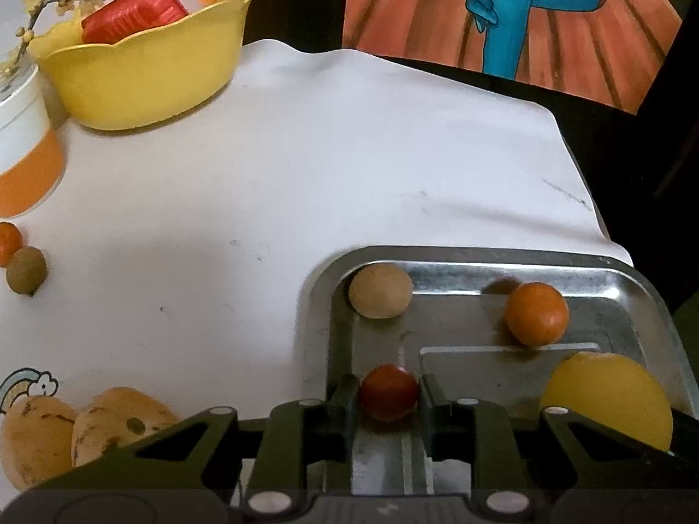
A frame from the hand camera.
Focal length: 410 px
Considering only the image's vertical axis, to reach the red fruit at [389, 389], which way does the white cloth at [186, 239] need to move? -> down
In this photo, with respect to the metal tray at [453, 335], does the white cloth at [186, 239] appear left or right? -> left
For reaching the white cloth at [186, 239], does the metal tray at [453, 335] go up or down in the picture? -> up
To place the white cloth at [186, 239] at the red fruit at [389, 389], which direction across the image would it travel, left or right? -> right
Would you say the red fruit at [389, 389] is closer to the viewer than the white cloth at [186, 239], or farther from the viewer? -> closer
is the red fruit at [389, 389] less than 9 millimetres across
Answer yes or no. -> no
